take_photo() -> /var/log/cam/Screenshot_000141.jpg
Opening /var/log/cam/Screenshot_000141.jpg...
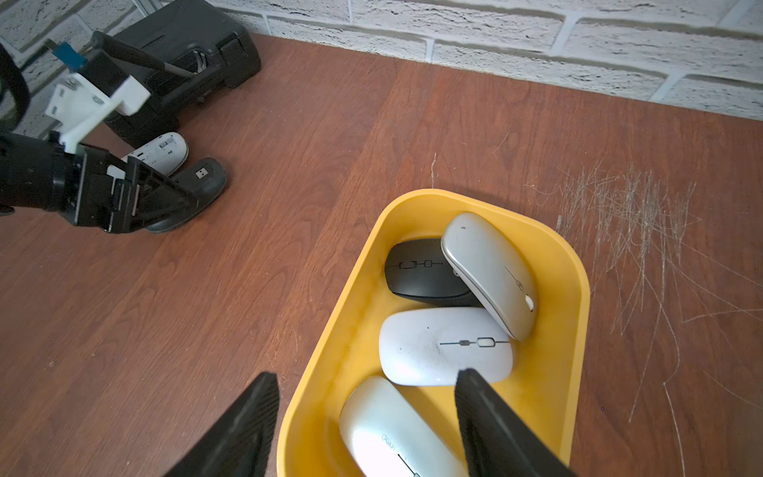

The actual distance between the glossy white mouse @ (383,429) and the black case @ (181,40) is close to 0.536 m.
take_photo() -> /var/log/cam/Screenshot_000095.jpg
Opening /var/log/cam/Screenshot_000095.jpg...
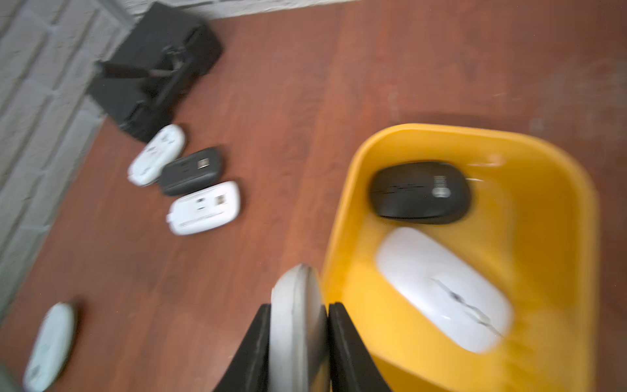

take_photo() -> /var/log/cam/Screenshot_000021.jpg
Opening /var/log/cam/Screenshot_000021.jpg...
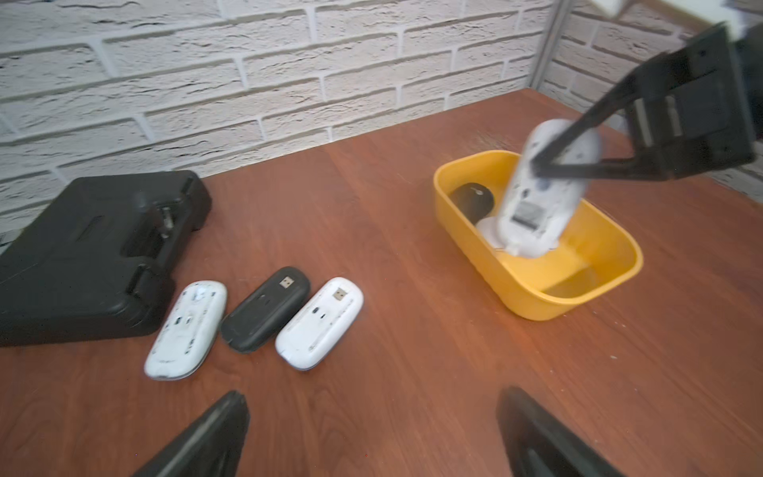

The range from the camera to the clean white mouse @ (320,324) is 0.296 m.
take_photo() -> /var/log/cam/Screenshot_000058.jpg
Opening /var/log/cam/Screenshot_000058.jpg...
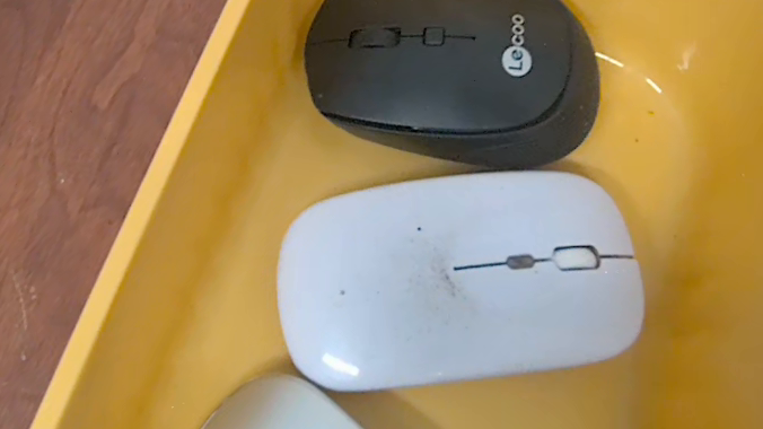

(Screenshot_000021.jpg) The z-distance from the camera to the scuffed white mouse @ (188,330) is 0.295 m.
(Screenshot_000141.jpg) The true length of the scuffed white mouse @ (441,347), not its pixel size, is 0.110 m.
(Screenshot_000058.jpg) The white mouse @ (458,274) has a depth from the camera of 0.223 m.
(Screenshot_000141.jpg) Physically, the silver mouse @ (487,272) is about 0.102 m in length.
